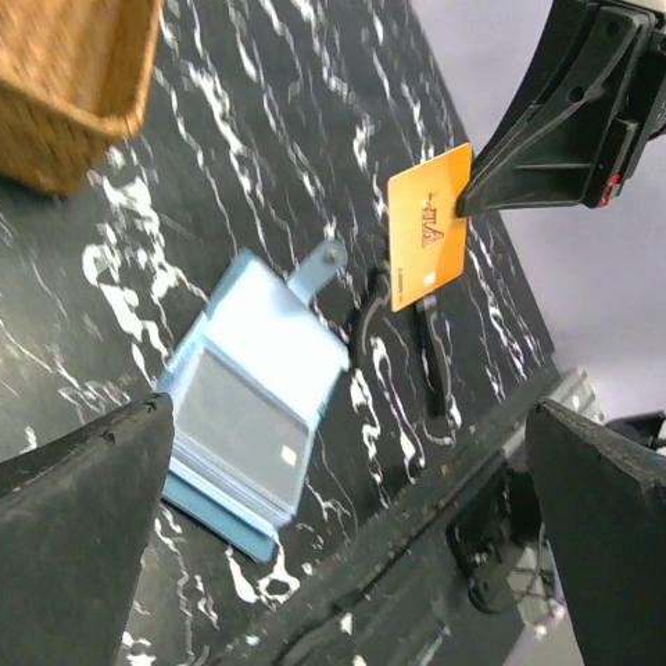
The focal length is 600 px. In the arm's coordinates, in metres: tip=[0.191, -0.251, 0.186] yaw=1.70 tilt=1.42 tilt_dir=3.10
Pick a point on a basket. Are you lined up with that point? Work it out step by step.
Basket: at (10, 79)
Where the gripper would land if it went straight down: (46, 504)
Gap right in the picture ≈ -0.074 m
Gap up in the picture ≈ 0.144 m
Picture right, in the arm's axes = (cos(yaw), sin(yaw)) = (cos(1.70), sin(1.70)) = (-0.129, 0.992)
Picture up, in the arm's axes = (-sin(yaw), cos(yaw)) = (-0.992, -0.129)
Move = gap right × picture right + gap up × picture up = -0.074 × (-0.129, 0.992) + 0.144 × (-0.992, -0.129) = (-0.133, -0.092) m
New position = tip + move = (0.191, -0.251) + (-0.133, -0.092) = (0.058, -0.343) m
Distance to move = √((-0.133)² + (-0.092)²) = 0.162 m
Lined up (within 0.02 m)? 0.162 ≥ 0.02, so no
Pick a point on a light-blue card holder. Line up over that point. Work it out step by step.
Light-blue card holder: at (258, 361)
Where the gripper would land if it went straight down: (46, 504)
Gap right in the picture ≈ 0.096 m
Gap up in the picture ≈ 0.095 m
Picture right, in the arm's axes = (cos(yaw), sin(yaw)) = (cos(1.70), sin(1.70)) = (-0.129, 0.992)
Picture up, in the arm's axes = (-sin(yaw), cos(yaw)) = (-0.992, -0.129)
Move = gap right × picture right + gap up × picture up = 0.096 × (-0.129, 0.992) + 0.095 × (-0.992, -0.129) = (-0.107, 0.083) m
New position = tip + move = (0.191, -0.251) + (-0.107, 0.083) = (0.084, -0.168) m
Distance to move = √((-0.107)² + 0.083²) = 0.135 m
Lined up before moving (within 0.02 m)? 0.135 ≥ 0.02, so no
